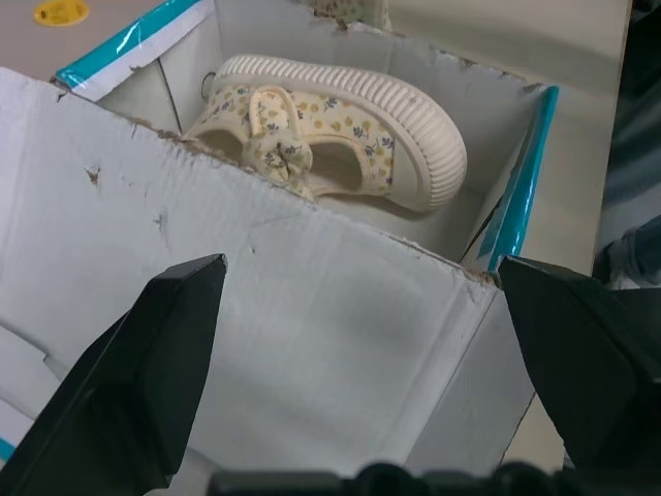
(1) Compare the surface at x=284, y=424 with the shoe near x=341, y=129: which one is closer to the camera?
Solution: Should be the surface at x=284, y=424.
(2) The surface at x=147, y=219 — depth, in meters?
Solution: 0.16m, roughly.
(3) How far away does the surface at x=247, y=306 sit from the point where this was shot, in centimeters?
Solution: Around 15cm.
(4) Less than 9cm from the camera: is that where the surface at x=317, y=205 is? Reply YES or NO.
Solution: NO
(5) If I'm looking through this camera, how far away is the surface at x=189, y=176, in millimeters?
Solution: Depth: 153mm.
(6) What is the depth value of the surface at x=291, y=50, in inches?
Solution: Depth: 10in.
